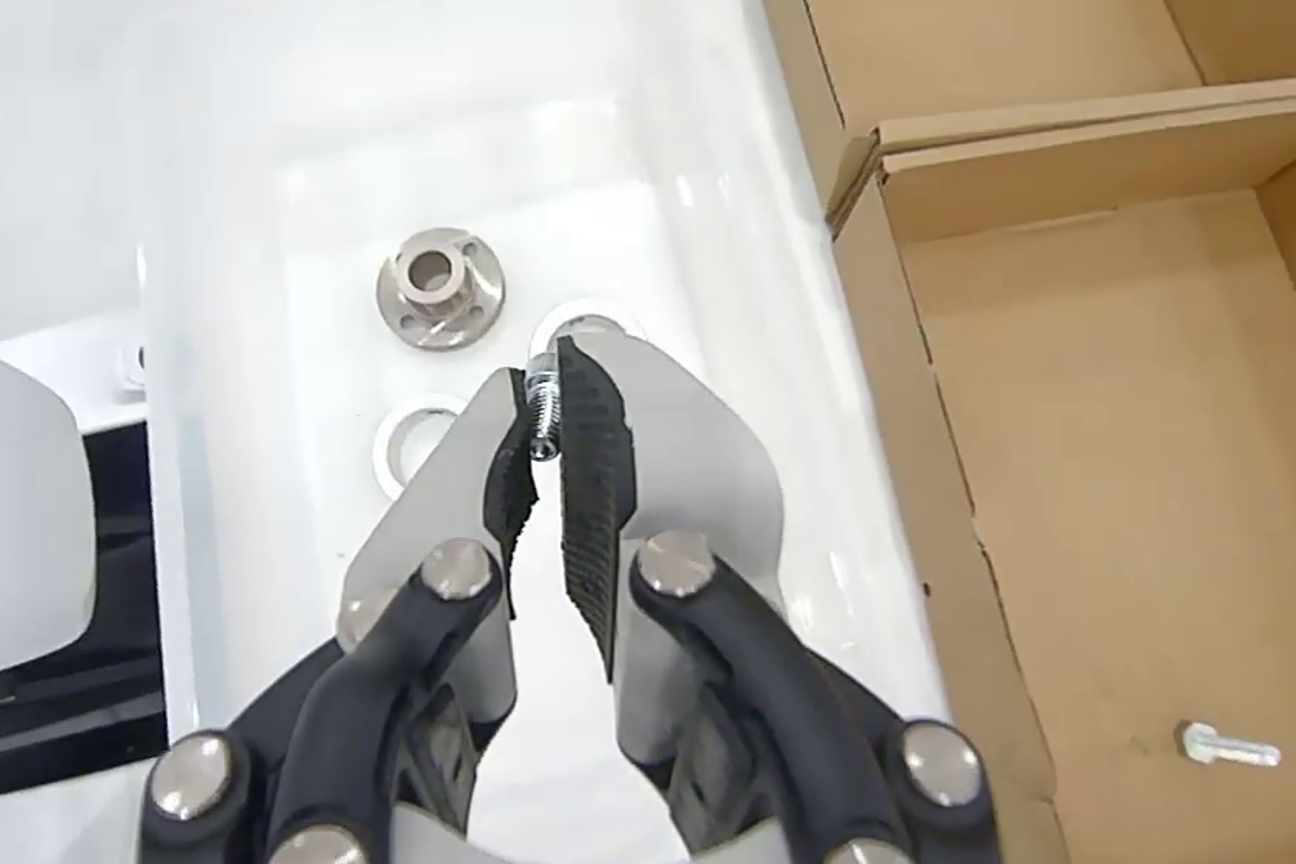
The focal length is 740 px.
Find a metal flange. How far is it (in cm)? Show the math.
Pixel: (441, 290)
Opposite edges: (376, 289), (504, 289)
Size in the image = 504 - 376 = 128 px
Physical size ~ 5.4 cm
Distance = focal length * physical size / size in the image = 740 * 5.4 / 128 = 31.2 cm
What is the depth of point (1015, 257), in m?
0.32
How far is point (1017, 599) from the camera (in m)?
0.29
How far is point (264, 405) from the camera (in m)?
0.32
